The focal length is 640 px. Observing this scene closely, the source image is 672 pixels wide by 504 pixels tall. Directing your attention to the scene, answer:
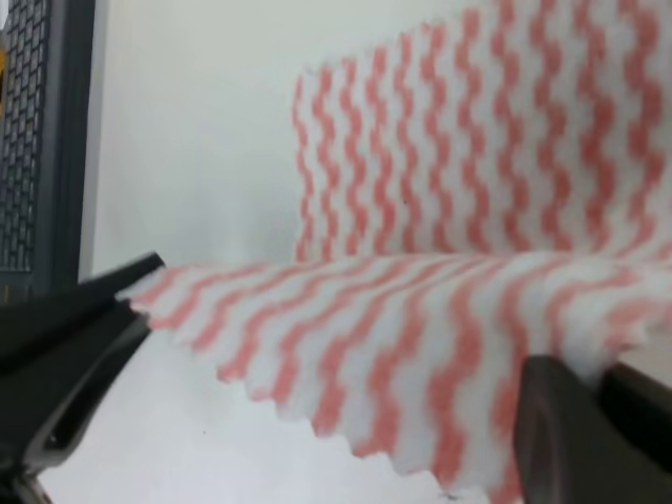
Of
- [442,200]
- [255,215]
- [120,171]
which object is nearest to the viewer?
[442,200]

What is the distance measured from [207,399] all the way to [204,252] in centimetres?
7.7

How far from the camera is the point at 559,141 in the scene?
0.688 feet

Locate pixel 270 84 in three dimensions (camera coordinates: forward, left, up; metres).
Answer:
(0.308, 0.026, 0.090)

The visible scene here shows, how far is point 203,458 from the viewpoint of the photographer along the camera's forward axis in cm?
33.1

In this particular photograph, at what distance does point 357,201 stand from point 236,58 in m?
0.12

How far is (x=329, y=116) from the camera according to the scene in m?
0.28

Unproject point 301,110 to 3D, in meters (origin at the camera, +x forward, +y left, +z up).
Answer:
(0.287, 0.010, 0.072)

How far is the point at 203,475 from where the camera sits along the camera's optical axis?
1.084ft

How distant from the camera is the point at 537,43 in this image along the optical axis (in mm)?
215

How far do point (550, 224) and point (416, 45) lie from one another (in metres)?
0.09

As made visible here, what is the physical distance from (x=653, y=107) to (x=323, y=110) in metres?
0.13

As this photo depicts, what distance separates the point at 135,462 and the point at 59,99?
0.24m

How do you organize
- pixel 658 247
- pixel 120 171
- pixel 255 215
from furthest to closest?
pixel 120 171 > pixel 255 215 > pixel 658 247

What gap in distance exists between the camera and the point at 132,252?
1.269 ft

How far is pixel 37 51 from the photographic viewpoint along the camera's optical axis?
17.69 inches

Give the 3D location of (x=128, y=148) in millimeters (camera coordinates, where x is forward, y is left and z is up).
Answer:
(395, 120, 75)

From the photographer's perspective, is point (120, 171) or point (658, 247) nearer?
point (658, 247)

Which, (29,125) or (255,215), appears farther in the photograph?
(29,125)

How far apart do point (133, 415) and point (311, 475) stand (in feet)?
0.47

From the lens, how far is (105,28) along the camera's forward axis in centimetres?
42.1

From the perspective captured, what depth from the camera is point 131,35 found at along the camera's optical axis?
0.40 metres

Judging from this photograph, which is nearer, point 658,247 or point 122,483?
point 658,247
